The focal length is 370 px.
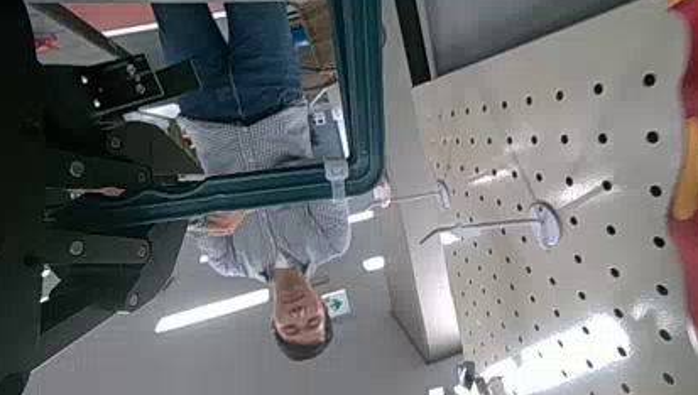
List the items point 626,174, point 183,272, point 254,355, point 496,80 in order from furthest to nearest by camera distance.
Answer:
1. point 183,272
2. point 254,355
3. point 496,80
4. point 626,174

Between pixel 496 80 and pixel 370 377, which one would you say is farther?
pixel 370 377

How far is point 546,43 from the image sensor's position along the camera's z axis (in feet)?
0.779

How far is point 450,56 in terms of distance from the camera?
0.412m

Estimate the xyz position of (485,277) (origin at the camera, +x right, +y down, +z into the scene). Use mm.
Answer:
(150, 89, 401)

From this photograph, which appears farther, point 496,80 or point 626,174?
point 496,80

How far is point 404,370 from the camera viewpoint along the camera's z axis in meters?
2.469

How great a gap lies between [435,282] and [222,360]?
1.842m

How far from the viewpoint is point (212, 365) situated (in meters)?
2.896

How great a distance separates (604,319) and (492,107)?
0.593ft

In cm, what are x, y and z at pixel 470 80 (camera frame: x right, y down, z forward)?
(11.0, -10.6, 33.0)

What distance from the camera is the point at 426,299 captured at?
2.385m

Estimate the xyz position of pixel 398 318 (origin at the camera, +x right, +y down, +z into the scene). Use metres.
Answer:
(0.414, 1.024, 3.084)

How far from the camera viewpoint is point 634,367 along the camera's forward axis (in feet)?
0.768

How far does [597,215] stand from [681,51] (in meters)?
0.103

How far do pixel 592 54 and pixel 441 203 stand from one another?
0.868 feet

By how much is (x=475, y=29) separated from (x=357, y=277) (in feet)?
10.800

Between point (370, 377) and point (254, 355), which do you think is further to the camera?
point (254, 355)

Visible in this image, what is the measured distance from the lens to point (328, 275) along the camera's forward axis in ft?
11.646

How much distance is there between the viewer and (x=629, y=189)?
0.206 meters

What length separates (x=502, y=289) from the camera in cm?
37.2

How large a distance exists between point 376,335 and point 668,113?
2952 mm

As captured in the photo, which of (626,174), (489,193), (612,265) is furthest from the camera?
(489,193)
